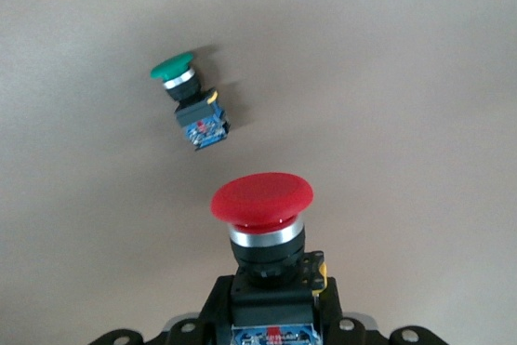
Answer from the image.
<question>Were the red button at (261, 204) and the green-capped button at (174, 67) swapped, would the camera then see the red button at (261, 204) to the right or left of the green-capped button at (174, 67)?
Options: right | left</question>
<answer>left</answer>
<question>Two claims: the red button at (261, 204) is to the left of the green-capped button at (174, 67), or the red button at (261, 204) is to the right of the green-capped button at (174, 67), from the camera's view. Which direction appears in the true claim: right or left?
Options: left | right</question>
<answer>right</answer>
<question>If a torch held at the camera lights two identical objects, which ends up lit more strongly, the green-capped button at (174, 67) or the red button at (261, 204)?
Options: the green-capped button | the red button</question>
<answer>the red button</answer>
